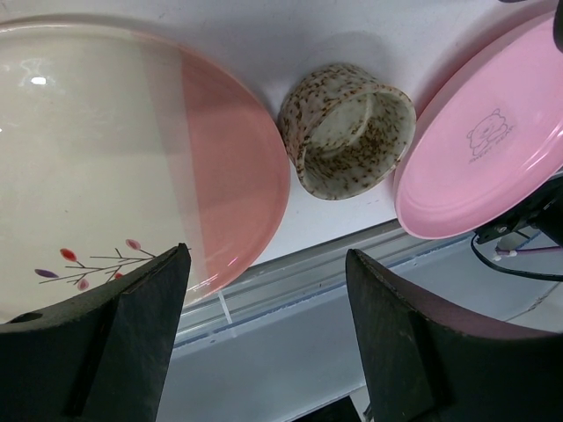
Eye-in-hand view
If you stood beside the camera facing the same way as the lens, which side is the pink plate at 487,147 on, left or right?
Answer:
Right
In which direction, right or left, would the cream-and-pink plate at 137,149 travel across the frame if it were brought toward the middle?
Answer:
Right
